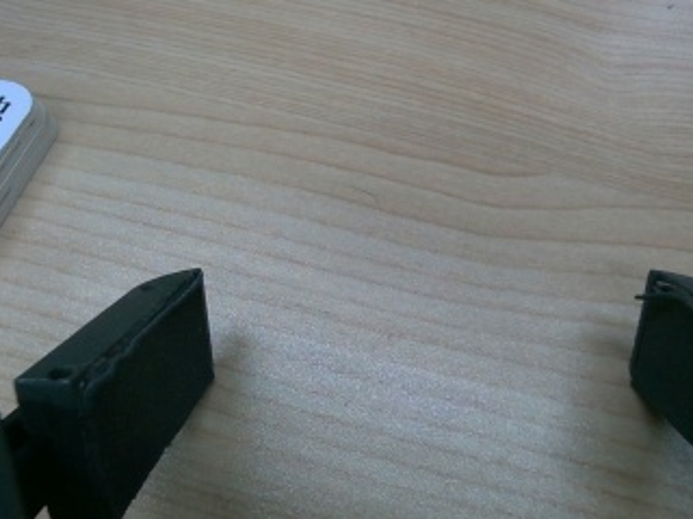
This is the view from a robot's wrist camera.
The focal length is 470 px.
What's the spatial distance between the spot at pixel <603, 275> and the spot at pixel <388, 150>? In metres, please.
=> 0.061
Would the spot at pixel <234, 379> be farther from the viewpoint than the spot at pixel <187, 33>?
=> No
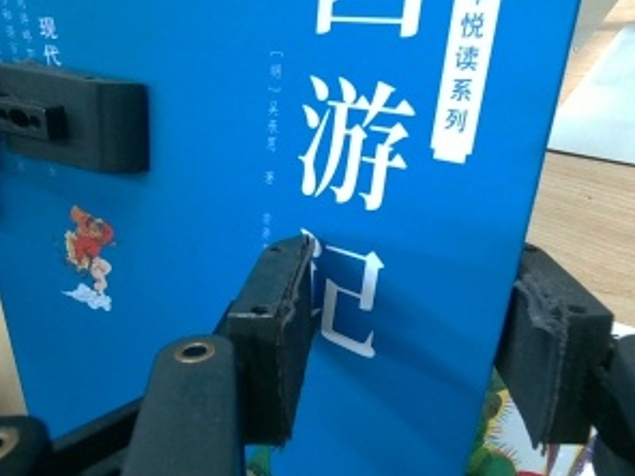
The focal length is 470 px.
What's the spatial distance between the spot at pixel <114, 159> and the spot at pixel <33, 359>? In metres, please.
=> 0.119
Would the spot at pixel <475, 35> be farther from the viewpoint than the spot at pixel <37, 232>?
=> No
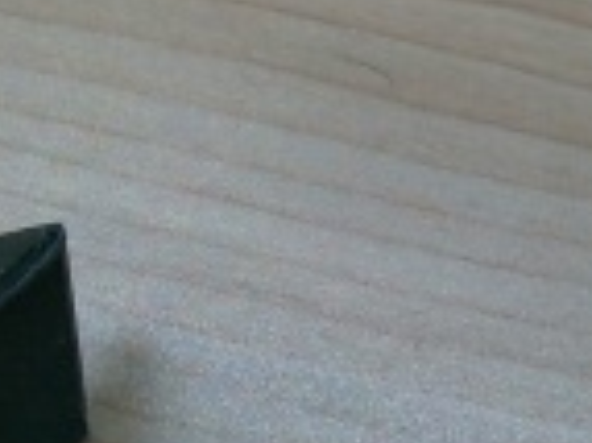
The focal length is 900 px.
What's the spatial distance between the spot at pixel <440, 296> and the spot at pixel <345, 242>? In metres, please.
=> 0.013
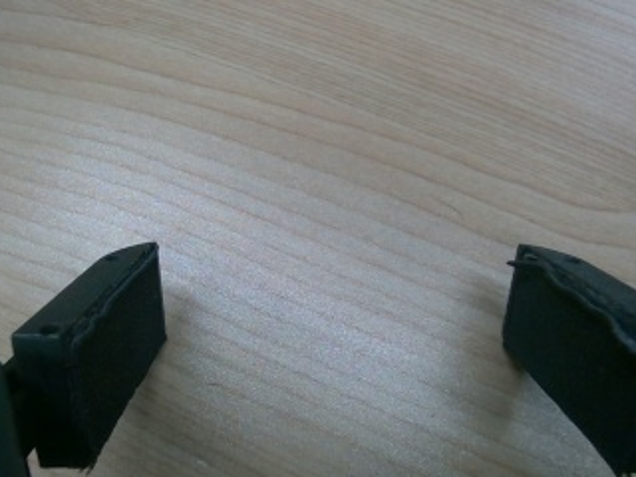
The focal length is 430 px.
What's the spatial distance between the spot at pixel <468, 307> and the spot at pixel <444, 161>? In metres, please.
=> 0.041
